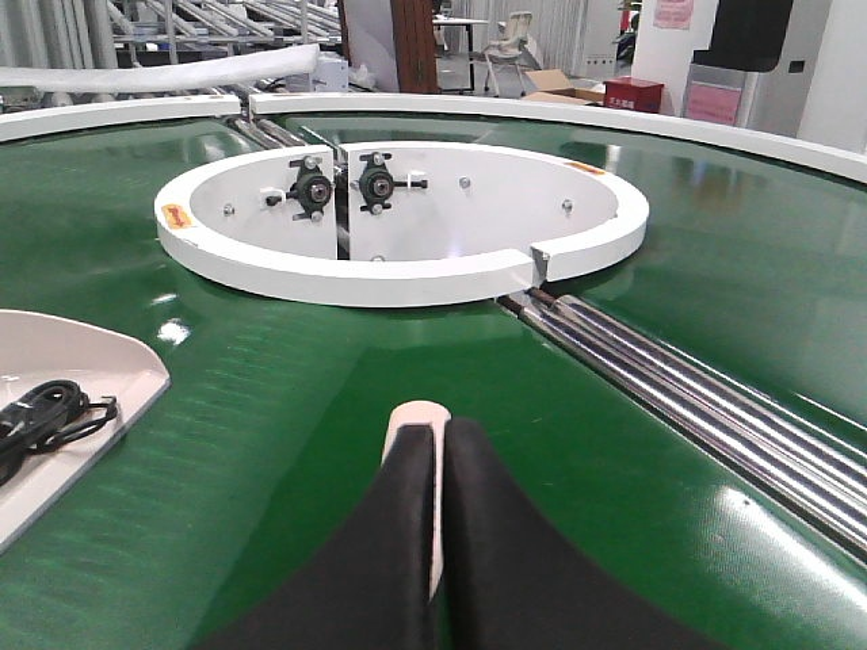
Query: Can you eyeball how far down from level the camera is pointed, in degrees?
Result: 27°.
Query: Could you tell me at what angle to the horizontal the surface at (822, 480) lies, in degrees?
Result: 1°.
